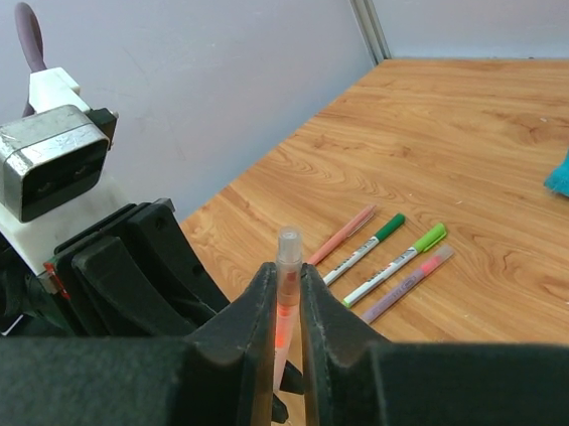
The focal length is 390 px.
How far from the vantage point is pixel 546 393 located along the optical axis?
3.1 cm

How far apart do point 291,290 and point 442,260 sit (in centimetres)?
29.3

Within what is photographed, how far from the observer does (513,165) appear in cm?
44.3

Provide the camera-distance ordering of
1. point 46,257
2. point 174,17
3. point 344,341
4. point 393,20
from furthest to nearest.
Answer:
1. point 393,20
2. point 174,17
3. point 46,257
4. point 344,341

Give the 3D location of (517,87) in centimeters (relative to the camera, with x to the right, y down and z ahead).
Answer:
(33.2, -17.9, 55.0)

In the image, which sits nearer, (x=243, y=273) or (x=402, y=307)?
(x=402, y=307)

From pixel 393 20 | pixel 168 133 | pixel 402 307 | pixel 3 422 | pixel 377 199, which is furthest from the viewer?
pixel 393 20

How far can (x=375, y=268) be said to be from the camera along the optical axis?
0.429 m

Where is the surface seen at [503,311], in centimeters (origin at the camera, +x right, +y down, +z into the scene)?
(18.6, 8.4, 32.5)

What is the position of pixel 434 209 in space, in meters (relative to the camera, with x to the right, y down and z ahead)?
(0.175, -0.003, 0.451)

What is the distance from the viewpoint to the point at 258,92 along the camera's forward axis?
79.0 cm

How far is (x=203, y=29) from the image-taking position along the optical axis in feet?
2.316

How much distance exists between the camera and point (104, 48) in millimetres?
643

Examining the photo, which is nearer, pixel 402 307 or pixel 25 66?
pixel 402 307

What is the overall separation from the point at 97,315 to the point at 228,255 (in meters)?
0.396

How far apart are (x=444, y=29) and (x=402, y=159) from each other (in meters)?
0.323

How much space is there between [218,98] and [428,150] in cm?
41.4

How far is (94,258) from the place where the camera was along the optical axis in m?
0.175

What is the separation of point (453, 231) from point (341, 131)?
1.112 ft

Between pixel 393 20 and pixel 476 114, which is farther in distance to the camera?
pixel 393 20

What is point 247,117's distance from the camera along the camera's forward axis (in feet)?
2.615

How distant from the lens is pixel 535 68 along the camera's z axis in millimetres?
561

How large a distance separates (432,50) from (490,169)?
0.408 meters
